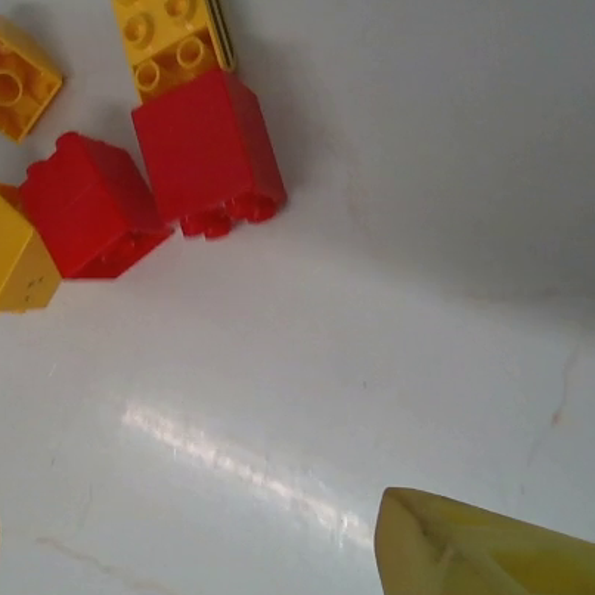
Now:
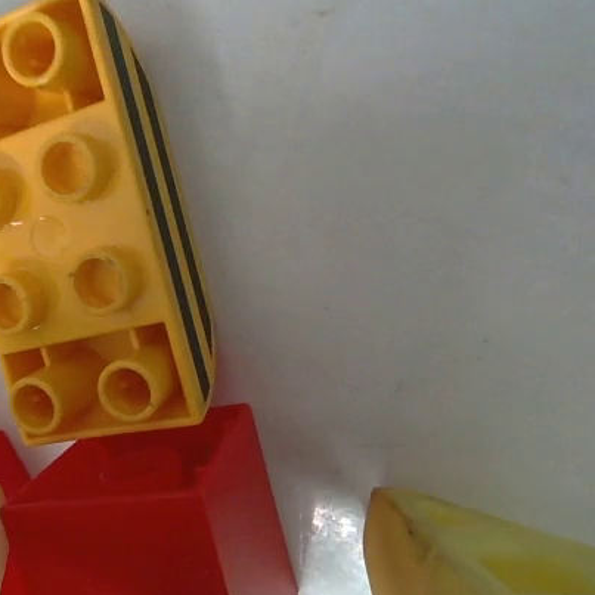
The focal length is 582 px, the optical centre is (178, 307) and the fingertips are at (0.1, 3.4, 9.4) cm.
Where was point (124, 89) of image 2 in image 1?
out of view
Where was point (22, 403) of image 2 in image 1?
[141, 77]
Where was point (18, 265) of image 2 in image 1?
[141, 11]
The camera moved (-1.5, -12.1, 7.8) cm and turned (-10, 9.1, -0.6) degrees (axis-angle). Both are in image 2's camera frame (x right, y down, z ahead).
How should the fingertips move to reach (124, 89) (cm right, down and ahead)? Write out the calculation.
Match in image 1: out of view, so can't triangulate
Depth ≈ 8.2 cm
Right of the camera = (x - centre x) * depth / focal length = (124 - 178) * 8.2 / 582 = -0.8 cm
Down from the camera = (y - centre y) * depth / focal length = (89 - 307) * 8.2 / 582 = -3.1 cm
Offset = (right, down, depth) - fingertips = (-0.8, -3.1, 8.2) - (0.1, 3.4, 9.4) = (-0.9, -6.5, -1.2) cm
Between the fingers? no
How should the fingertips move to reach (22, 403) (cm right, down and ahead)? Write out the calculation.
Match in image 1: (141, 77)
Lens distortion: small
Without the rotation = (141, 77) rotated by (10, -9.1, 0.6) degrees = (42, -59)
Shift in y = -59 - 403 = -462 px
Pixels from centre = -59 - 307 = -366 px
Depth = (focal length * move down - pixels from centre * move ahead) / shift = (582 * (-12.1) - (-366) * 7.8) / (-462) = (-7042.2 - (-2854.8)) / (-462) = -4187.4 / (-462) = 9.1 cm
Right of the camera = (x - centre x) * depth / focal length = (22 - 178) * 9.1 / 582 = -2.4 cm
Down from the camera = (y - centre y) * depth / focal length = (403 - 307) * 9.1 / 582 = 1.5 cm
Offset = (right, down, depth) - fingertips = (-2.4, 1.5, 9.1) - (0.1, 3.4, 9.4) = (-2.5, -1.9, -0.3) cm
Between the fingers? maybe
